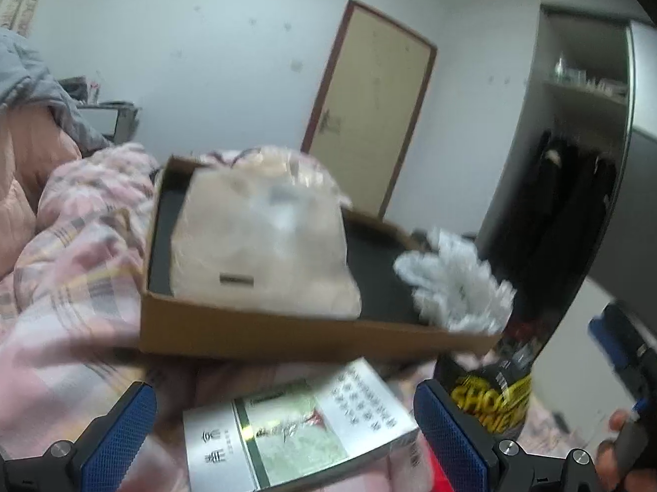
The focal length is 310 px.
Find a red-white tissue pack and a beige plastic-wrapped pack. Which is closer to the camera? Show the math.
Red-white tissue pack: pixel (435, 478), depth ~ 9.2 cm
Beige plastic-wrapped pack: pixel (266, 240), depth ~ 12.8 cm
Depths: 9.2 < 12.8
Answer: red-white tissue pack
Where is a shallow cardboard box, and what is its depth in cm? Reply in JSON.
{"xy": [281, 337], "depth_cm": 14.4}
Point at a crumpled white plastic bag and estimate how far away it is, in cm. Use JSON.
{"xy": [455, 275], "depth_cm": 24.9}
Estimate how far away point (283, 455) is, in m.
0.110
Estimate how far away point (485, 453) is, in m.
0.059
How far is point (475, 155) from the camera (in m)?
1.634
